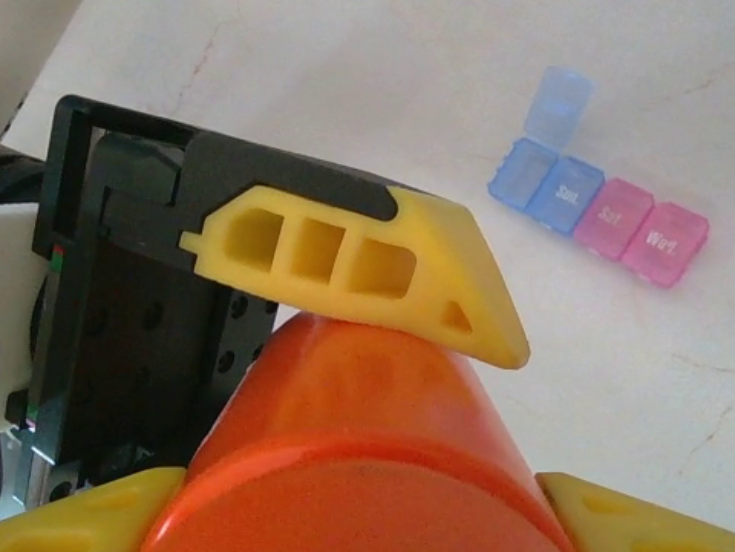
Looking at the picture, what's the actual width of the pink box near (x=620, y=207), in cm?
2.8cm, roughly.
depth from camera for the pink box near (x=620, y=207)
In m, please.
0.318m, roughly.
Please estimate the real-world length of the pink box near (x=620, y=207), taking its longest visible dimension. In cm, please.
It's about 4.0cm long.
